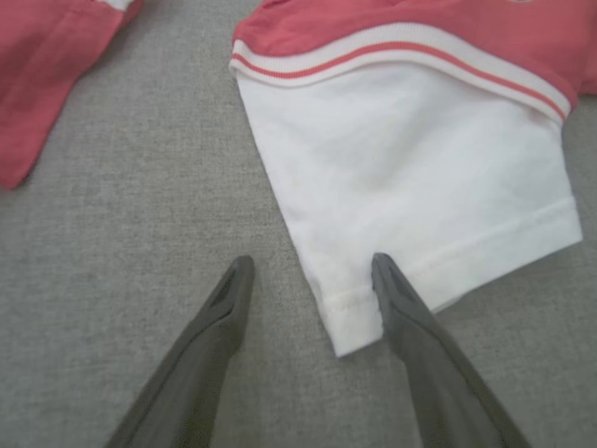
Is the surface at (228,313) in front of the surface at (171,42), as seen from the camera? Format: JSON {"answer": true}
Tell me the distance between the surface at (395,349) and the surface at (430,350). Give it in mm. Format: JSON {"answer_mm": 15}
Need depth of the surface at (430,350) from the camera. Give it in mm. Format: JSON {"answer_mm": 66}
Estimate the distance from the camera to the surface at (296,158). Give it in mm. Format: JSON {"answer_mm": 119}
